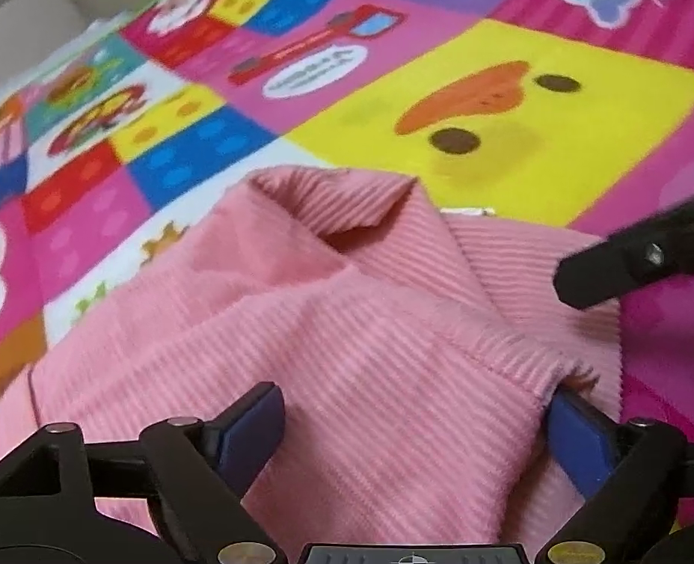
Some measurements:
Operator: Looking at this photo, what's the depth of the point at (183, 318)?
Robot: 20.1 cm
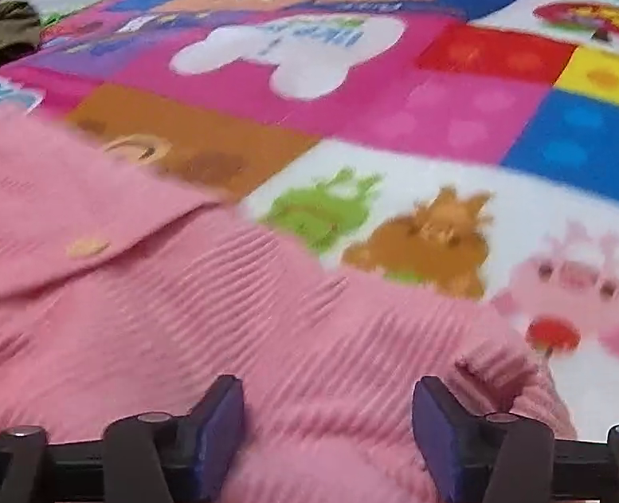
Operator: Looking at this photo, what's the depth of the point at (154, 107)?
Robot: 36.8 cm
